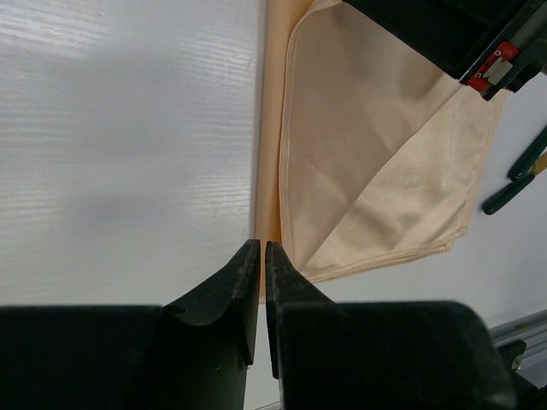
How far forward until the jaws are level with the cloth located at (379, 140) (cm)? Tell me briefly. That'd be 12.7 cm.
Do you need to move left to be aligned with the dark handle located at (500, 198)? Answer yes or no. no
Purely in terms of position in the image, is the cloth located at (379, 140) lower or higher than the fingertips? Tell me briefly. In the image, the cloth located at (379, 140) appears higher than the fingertips.
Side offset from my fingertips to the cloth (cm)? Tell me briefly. Approximately 8.8 cm to the right.
